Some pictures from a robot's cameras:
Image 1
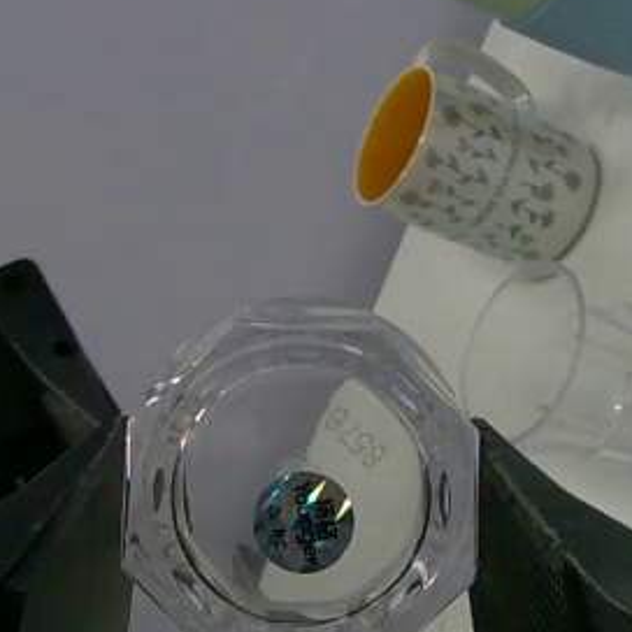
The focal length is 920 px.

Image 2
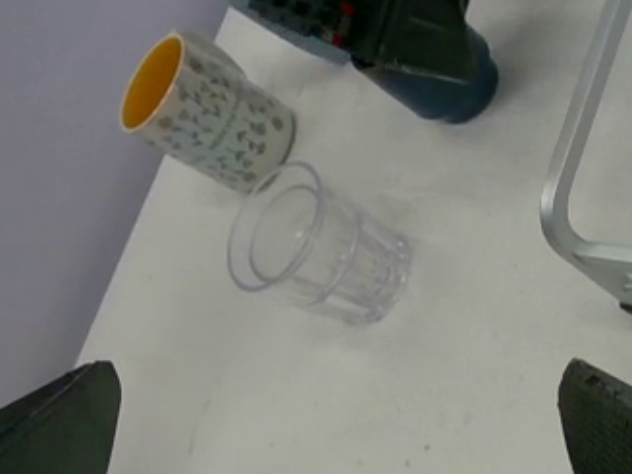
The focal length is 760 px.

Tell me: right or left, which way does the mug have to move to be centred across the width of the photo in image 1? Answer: left
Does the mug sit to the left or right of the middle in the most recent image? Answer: left
